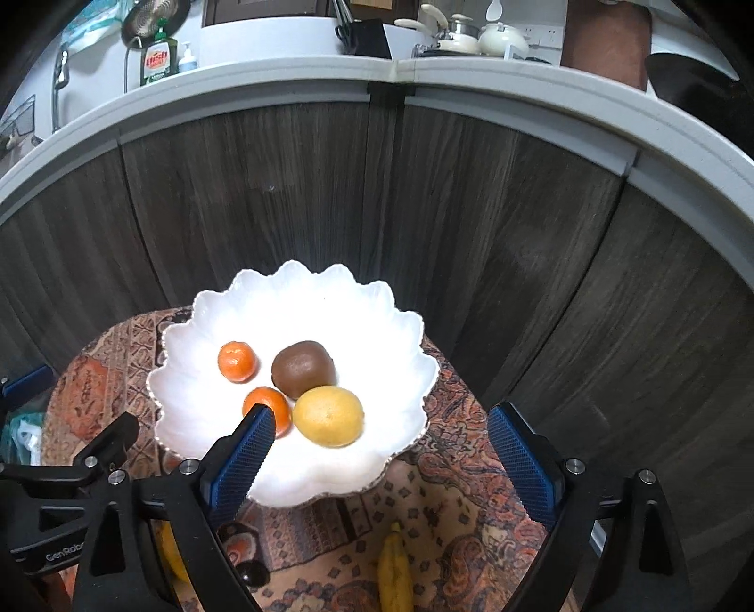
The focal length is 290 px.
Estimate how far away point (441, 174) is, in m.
0.349
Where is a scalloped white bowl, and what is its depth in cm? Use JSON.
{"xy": [372, 342], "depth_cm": 32.5}
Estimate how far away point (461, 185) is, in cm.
32.4
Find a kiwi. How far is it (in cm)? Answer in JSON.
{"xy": [302, 366], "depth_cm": 26.6}
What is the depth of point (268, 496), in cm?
17.4
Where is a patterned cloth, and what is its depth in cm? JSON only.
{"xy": [472, 540], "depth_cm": 17.5}
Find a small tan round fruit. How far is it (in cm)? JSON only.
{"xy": [328, 415], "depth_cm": 22.9}
